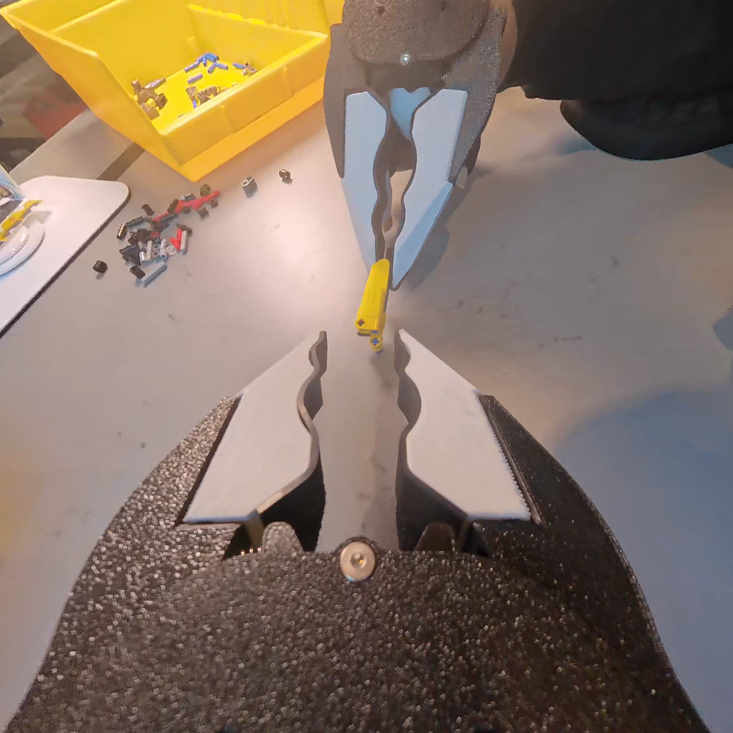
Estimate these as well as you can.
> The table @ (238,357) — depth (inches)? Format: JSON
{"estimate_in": 8.3}
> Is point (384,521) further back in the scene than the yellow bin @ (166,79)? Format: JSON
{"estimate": false}
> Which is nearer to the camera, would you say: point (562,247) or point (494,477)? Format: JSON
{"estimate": "point (494,477)"}
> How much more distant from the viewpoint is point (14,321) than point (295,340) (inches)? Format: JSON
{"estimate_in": 1.8}
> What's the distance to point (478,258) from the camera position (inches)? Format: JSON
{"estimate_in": 8.7}
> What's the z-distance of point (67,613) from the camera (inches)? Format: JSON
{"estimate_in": 5.4}
